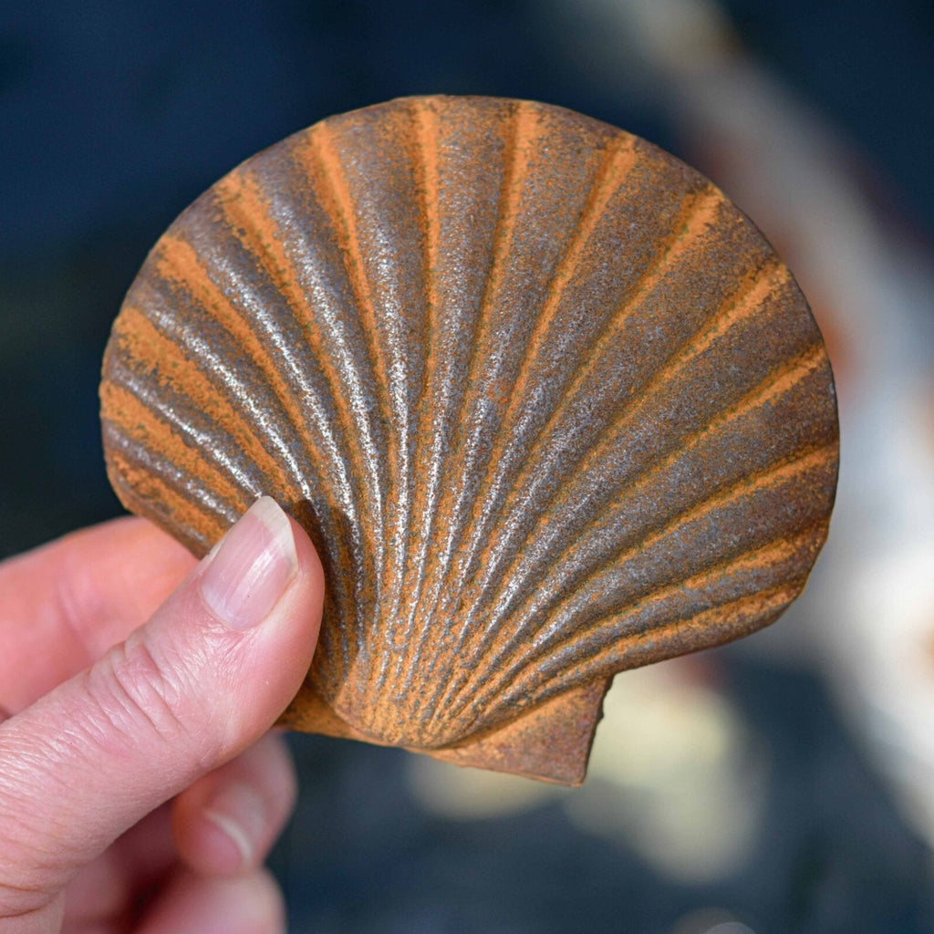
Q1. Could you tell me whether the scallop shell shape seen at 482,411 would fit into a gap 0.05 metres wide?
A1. no

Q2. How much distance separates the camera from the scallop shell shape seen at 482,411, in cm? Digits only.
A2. 17.3

